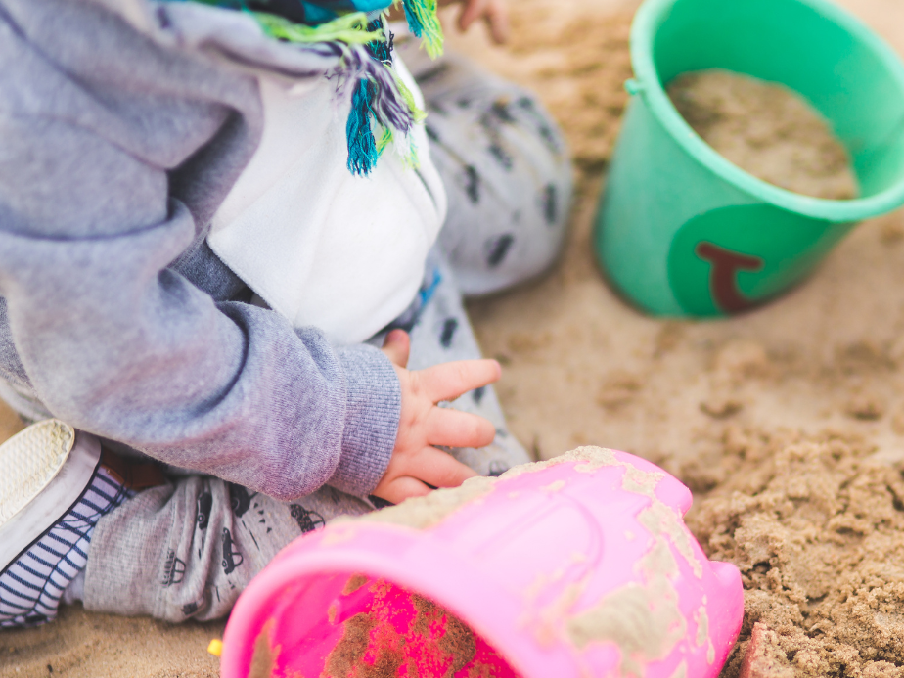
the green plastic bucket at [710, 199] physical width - 19.3 cm
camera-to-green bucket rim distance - 59.6 cm
